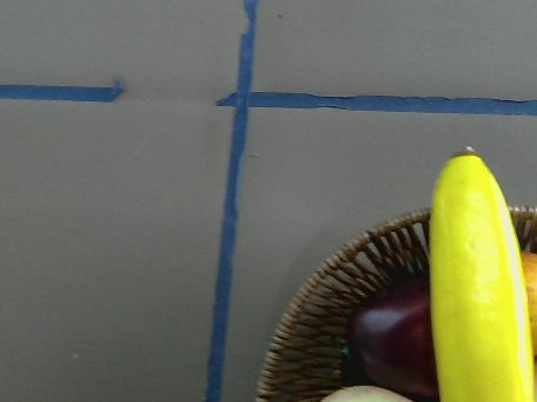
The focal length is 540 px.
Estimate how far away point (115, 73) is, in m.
0.375
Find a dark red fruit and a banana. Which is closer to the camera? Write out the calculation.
Dark red fruit: at (389, 338), depth: about 27.0 cm
Banana: at (478, 289), depth: about 22.8 cm
Depths: 22.8 < 27.0
Closer to the camera: banana
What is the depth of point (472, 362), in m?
0.222
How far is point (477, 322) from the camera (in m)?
0.225
